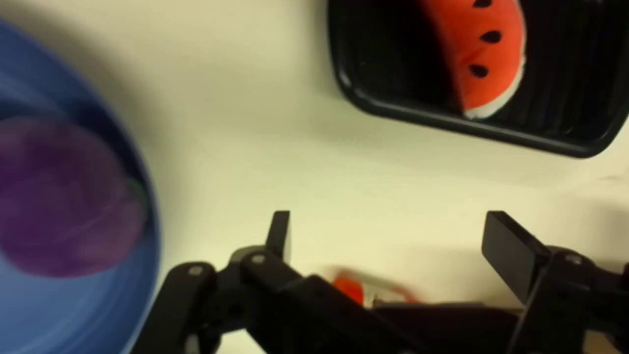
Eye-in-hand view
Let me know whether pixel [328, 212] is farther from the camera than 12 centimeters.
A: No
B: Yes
B
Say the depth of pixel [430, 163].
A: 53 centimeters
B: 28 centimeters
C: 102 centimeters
B
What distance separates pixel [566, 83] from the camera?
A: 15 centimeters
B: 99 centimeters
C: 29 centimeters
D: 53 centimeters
C
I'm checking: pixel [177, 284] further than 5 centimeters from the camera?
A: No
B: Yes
B
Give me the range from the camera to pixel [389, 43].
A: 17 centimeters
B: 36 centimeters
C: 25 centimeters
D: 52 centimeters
C
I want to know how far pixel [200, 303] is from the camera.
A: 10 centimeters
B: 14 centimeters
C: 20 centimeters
A
